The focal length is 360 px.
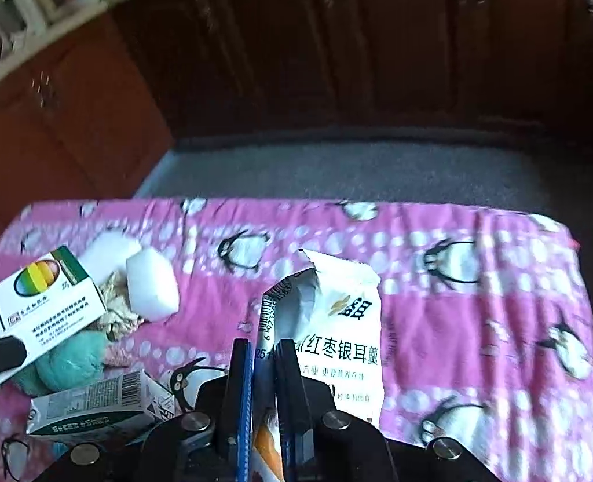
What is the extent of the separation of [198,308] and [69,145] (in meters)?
0.982

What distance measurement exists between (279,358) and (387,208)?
25.3cm

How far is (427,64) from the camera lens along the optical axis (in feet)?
3.218

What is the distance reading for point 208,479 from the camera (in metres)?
0.064

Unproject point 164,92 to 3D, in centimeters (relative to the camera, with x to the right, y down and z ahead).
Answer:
(-51.4, -60.6, 128.1)

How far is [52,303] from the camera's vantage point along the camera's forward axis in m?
0.163

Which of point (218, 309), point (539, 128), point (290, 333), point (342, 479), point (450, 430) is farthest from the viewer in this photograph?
point (539, 128)

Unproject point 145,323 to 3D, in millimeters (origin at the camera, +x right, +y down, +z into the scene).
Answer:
(-139, 76, 305)

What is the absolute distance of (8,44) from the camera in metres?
0.743

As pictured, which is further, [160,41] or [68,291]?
[160,41]

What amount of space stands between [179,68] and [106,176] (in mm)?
489

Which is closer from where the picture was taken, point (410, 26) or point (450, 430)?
point (450, 430)

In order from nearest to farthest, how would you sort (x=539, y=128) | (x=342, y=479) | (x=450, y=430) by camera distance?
(x=342, y=479), (x=450, y=430), (x=539, y=128)

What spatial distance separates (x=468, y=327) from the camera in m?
0.237

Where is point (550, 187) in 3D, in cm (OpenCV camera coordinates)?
(85.4, -18.7, 96.8)

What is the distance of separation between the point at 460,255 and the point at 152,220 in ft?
1.094

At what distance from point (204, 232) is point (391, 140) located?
3.437 ft

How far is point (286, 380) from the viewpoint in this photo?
0.316 feet

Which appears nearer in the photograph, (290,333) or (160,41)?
(290,333)

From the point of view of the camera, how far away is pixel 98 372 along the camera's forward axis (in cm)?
25.4

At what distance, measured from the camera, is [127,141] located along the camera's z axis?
120.5 centimetres

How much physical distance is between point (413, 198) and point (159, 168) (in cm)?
100.3

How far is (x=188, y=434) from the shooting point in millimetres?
71
